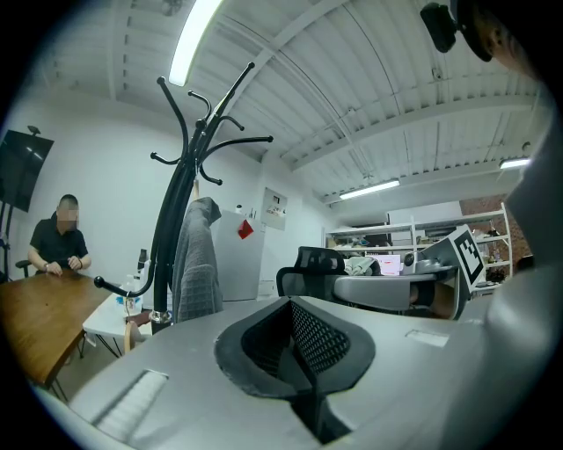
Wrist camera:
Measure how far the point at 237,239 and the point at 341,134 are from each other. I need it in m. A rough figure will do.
2.0
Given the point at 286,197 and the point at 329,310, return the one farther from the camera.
point at 286,197
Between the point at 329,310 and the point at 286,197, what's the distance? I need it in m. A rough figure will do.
2.2
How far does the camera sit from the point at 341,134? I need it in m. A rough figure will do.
1.6
